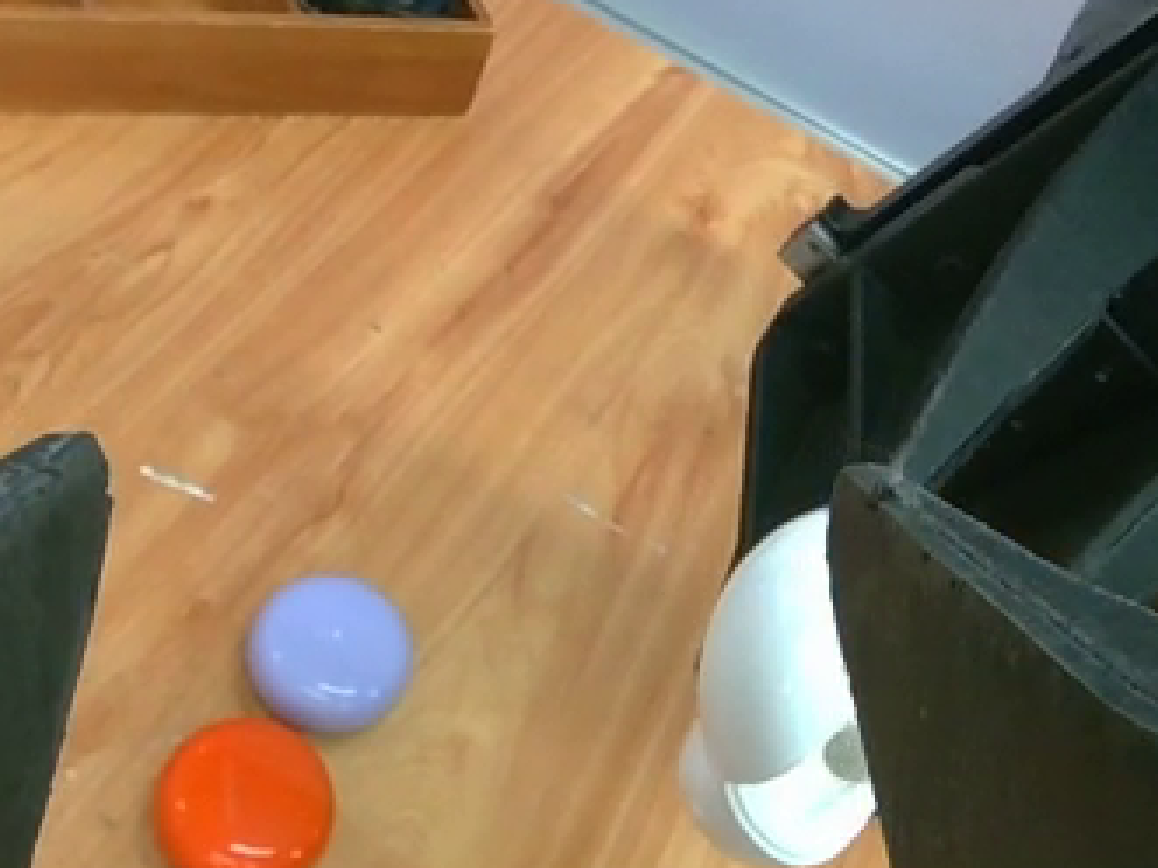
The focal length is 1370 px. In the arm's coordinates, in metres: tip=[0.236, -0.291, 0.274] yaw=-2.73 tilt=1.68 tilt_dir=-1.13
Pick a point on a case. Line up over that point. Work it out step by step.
Case: at (788, 691)
Where the gripper would land: below the picture
Gap right in the picture ~ 0.048 m
Gap up in the picture ~ -0.006 m (as if seen from straight overhead; perspective puts the point's pixel above the landing spot)
Picture right, in the arm's axes = (cos(yaw), sin(yaw)) = (cos(-2.73), sin(-2.73)) = (-0.916, -0.400)
Picture up, in the arm's axes = (-sin(yaw), cos(yaw)) = (0.400, -0.916)
Move = gap right * picture right + gap up * picture up = 0.048 * (-0.916, -0.400) + (-0.006) * (0.400, -0.916) = (-0.046, -0.014) m
New position = tip + move = (0.236, -0.291) + (-0.046, -0.014) = (0.190, -0.305) m
Distance to move = sqrt((-0.046)**2 + (-0.014)**2) = 0.048 m
Lined up to begin with (within 0.02 m)? 0.048 >= 0.02, so no
